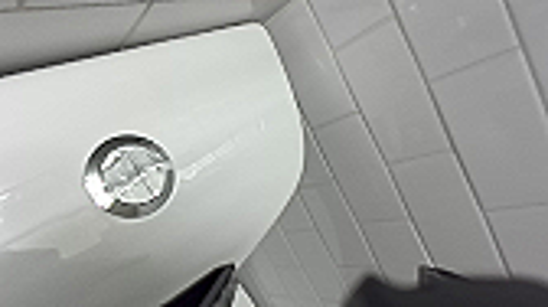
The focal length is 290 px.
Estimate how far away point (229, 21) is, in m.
0.32
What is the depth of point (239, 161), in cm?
27.2
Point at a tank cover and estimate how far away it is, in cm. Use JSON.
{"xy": [203, 99], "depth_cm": 26.4}
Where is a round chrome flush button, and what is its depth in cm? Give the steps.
Location: (128, 174)
Opposite edges: (130, 135), (130, 217)
Apparent size = 217 - 135 = 82 px
True size ~ 5.9 cm
Distance from the camera = focal length * true size / apparent size = 290 * 5.9 / 82 = 20.9 cm
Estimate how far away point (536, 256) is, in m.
0.31
